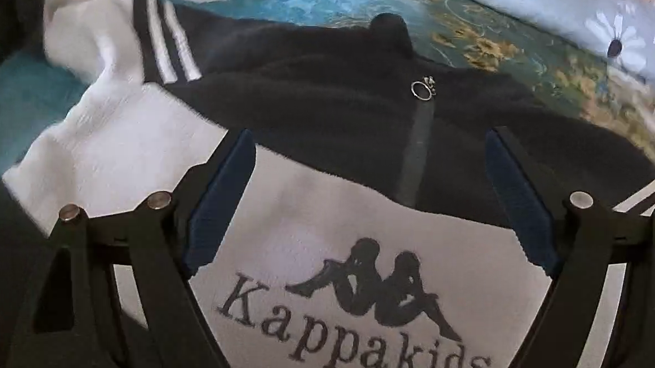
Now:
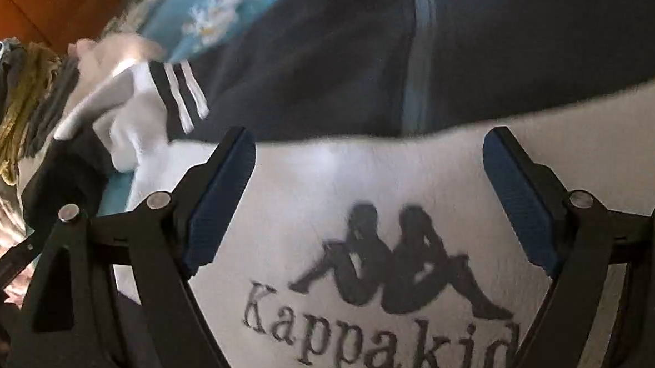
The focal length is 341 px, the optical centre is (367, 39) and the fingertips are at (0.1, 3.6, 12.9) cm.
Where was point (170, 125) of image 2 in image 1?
[144, 60]
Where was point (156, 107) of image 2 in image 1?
[132, 29]
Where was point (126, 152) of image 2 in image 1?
[84, 53]
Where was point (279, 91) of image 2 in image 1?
[286, 109]
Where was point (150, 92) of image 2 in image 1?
[128, 7]
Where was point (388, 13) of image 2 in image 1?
[398, 104]
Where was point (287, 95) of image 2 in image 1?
[294, 116]
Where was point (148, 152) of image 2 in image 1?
[119, 78]
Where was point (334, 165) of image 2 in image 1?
[339, 198]
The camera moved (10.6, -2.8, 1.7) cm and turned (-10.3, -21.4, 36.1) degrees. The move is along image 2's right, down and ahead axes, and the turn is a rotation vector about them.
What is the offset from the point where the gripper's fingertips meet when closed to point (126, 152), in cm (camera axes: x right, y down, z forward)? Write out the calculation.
Same point in image 1: (84, 53)
Lens distortion: too large to triangulate
Estimated depth ≈ 23.6 cm
Right of the camera ≈ -21.5 cm
Down from the camera ≈ 10.1 cm
Offset = (right, down, depth) − fingertips = (-21.5, 10.1, 23.6) − (0.1, 3.6, 12.9) = (-21.6, 6.5, 10.7) cm
Is that point where the fingertips would close? no
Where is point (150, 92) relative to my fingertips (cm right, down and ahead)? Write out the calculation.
Same point in image 1: (128, 7)
Lens distortion: noticeable, but triangulation still works here
Without the rotation = (128, 7) rotated by (10.3, 21.4, -36.1) degrees = (283, 47)
Parallax in x = 283 − 150 = 133 px
Pixels from centre = 283 − 367 = -84 px
Depth = (focal length × move right − pixels from centre × move ahead) ÷ parallax = (341 × 10.6 − (-84) × 1.7) ÷ 133 = (3614.6 − (-142.8)) ÷ 133 = 3757.4 ÷ 133 = 28.3 cm
Right of the camera ≈ -21.3 cm
Down from the camera ≈ 5.2 cm
Offset = (right, down, depth) − fingertips = (-21.3, 5.2, 28.3) − (0.1, 3.6, 12.9) = (-21.4, 1.6, 15.4) cm
Is that point where the fingertips would close? no
